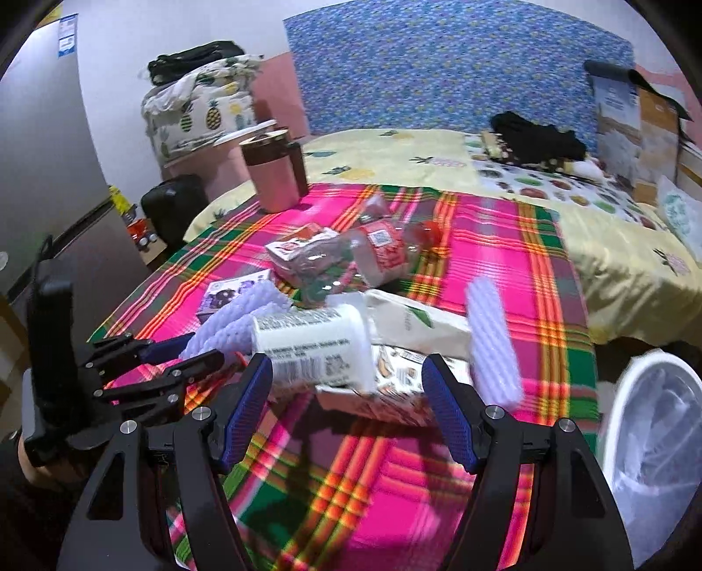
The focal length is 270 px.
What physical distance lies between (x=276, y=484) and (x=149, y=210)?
4.101 feet

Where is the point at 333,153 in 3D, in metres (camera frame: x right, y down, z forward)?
(-0.043, -0.574, 1.023)

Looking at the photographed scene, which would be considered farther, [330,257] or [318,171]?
[318,171]

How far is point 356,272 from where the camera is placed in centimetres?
23.6

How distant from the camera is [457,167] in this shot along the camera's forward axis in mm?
759

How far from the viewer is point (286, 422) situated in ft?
0.568

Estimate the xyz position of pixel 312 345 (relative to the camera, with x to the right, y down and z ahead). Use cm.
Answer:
(-1.6, 2.8, 13.6)

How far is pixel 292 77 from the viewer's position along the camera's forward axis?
1179 mm

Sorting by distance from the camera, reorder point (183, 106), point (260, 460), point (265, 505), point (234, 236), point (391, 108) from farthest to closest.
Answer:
point (391, 108), point (183, 106), point (234, 236), point (260, 460), point (265, 505)

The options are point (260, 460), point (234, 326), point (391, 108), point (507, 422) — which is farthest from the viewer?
point (391, 108)

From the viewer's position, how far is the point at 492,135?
86.3 cm

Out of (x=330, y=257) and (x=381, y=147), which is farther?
(x=381, y=147)

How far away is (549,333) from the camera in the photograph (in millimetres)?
185

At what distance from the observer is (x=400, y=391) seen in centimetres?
12.7

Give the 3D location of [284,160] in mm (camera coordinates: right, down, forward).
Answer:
(-95, -211, 396)

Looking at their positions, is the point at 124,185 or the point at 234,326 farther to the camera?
the point at 124,185

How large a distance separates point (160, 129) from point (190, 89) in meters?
0.267

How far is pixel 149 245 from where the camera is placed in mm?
959

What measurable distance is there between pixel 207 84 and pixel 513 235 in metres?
1.165

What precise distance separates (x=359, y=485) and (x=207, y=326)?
16.3cm

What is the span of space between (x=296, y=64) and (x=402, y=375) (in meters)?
1.678

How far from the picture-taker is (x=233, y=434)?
0.228 feet

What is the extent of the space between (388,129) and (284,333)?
1418 millimetres
